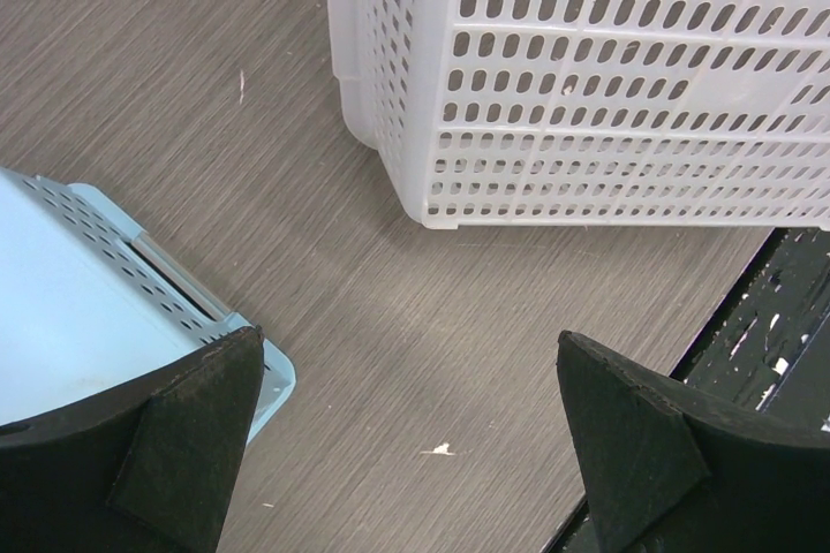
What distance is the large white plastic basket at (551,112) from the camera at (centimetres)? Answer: 22.3
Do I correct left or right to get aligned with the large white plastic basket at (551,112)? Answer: right
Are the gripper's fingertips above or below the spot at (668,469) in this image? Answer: above
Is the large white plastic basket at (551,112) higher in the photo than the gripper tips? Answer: yes
